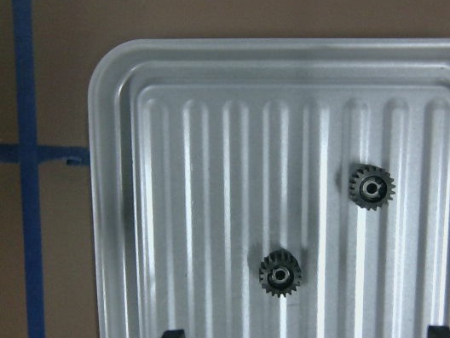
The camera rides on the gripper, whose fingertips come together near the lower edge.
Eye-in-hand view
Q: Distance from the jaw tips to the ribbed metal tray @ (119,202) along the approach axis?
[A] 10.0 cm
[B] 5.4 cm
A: B
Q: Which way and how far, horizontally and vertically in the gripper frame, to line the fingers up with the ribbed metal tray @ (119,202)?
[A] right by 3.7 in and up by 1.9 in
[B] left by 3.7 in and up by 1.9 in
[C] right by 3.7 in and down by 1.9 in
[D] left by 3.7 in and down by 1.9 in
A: B
